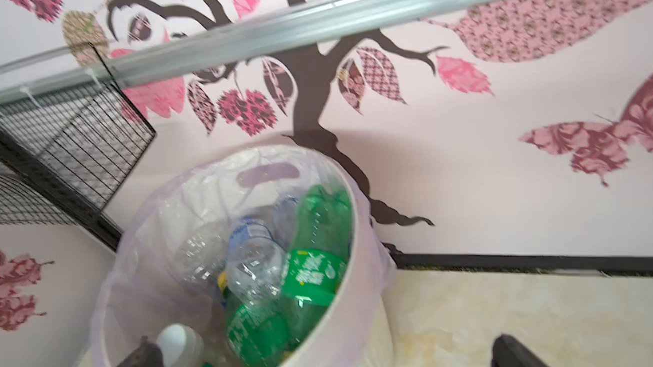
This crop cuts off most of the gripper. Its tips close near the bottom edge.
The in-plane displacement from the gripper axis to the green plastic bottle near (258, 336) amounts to 2.5 inches to the left and 8.0 inches down.
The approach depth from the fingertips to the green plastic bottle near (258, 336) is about 6.5 inches.
